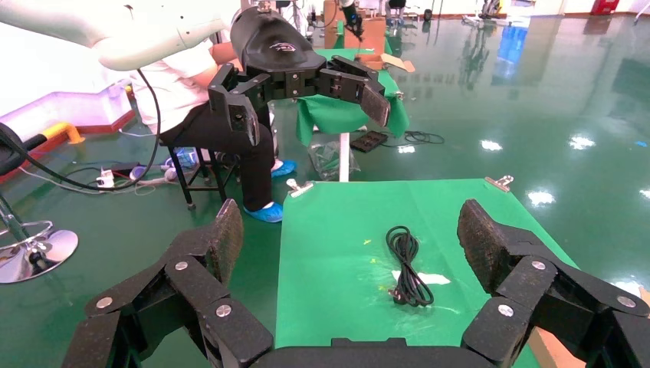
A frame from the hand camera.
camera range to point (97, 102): 103.4in
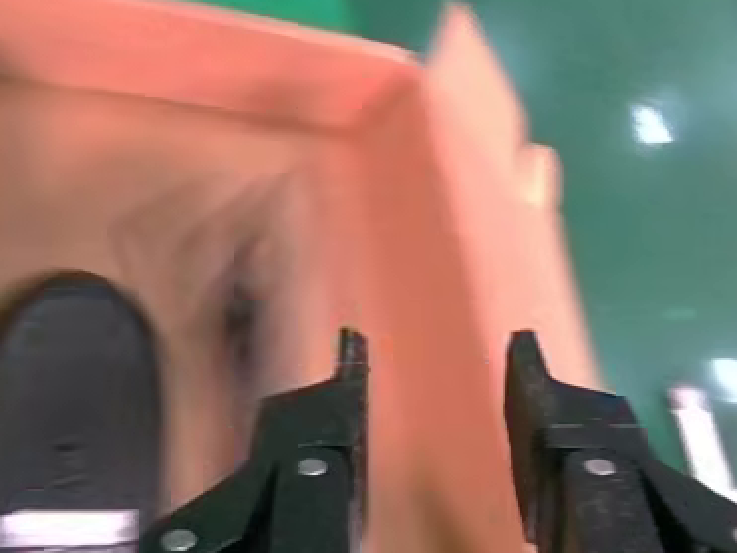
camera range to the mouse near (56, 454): 9.5in
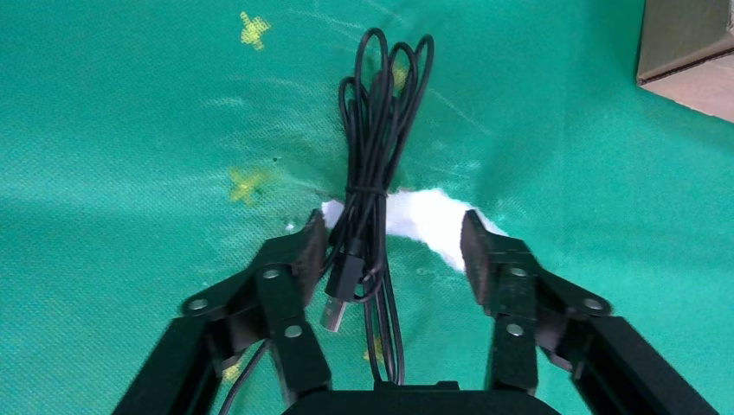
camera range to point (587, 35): 7.5in
